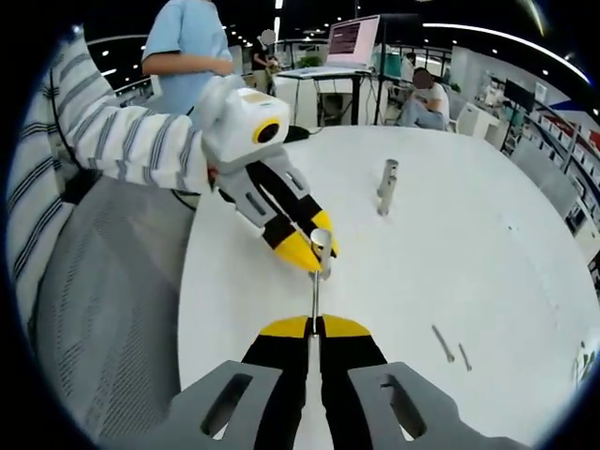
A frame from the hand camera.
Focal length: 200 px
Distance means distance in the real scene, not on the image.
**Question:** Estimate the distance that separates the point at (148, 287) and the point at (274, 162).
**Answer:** approx 22.2 centimeters

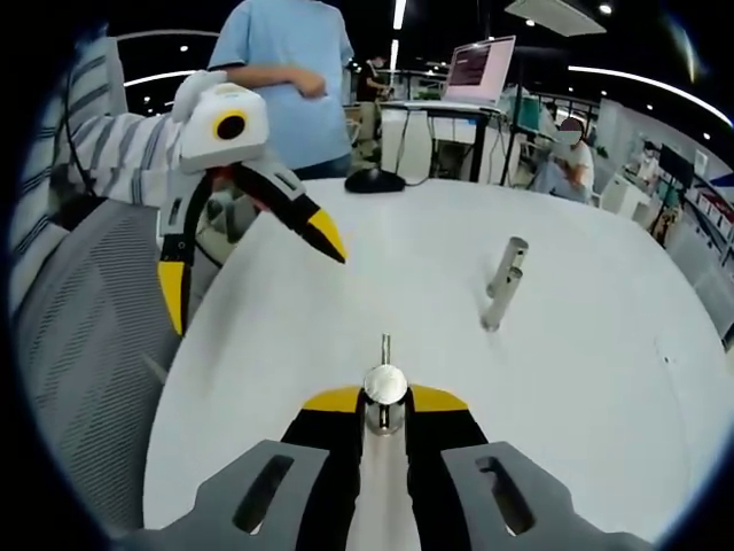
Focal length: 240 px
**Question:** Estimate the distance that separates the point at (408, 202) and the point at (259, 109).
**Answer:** approx 28.7 centimeters

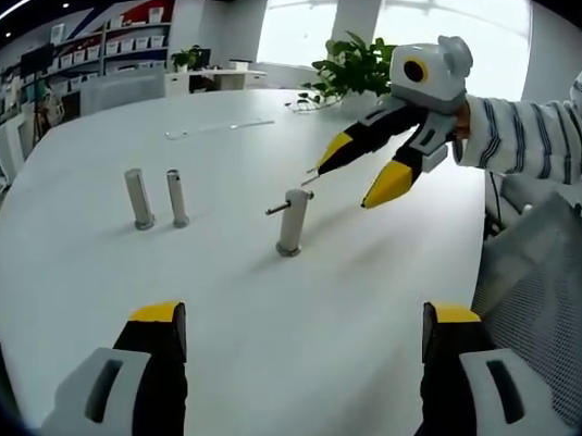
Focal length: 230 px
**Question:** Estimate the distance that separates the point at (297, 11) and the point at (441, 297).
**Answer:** approx 405.8 centimeters

